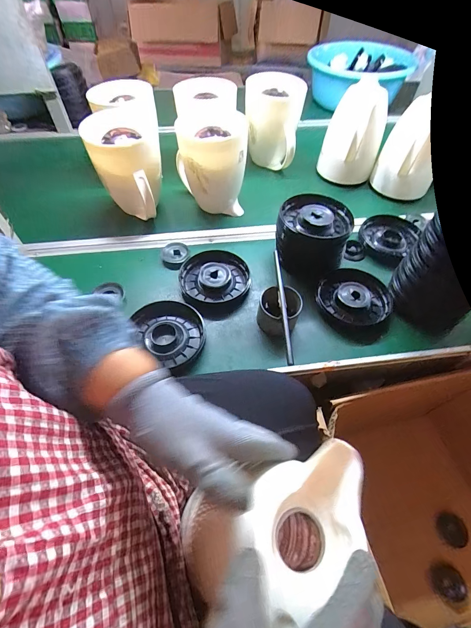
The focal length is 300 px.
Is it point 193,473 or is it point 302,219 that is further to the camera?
point 302,219

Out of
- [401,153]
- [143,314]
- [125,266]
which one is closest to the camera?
[143,314]

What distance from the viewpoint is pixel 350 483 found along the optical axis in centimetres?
25.1

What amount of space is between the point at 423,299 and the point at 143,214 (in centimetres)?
60.9

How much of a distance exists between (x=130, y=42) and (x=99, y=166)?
1038 mm

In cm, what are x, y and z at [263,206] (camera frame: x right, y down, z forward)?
(6.9, -26.7, 75.3)

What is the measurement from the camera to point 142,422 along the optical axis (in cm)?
22.0

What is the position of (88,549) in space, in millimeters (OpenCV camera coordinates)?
(-89, 143, 184)

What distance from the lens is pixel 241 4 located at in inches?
76.85

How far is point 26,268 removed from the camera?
10.65 inches

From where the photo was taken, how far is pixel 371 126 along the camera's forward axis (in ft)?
2.340

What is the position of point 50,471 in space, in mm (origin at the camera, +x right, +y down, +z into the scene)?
(-114, 97, 186)

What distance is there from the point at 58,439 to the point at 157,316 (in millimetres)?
355

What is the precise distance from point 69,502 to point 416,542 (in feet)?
2.771

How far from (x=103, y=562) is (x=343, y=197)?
0.866 m

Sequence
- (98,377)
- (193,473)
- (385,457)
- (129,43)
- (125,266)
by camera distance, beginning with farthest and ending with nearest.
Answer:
1. (129,43)
2. (385,457)
3. (125,266)
4. (98,377)
5. (193,473)

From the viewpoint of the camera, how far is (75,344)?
0.802ft

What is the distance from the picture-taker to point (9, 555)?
0.140 m

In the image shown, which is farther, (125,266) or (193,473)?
(125,266)

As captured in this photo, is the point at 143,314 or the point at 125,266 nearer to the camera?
the point at 143,314

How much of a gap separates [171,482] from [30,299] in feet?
0.824

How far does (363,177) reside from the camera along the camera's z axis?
809 mm

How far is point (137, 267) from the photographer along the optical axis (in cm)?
63.6
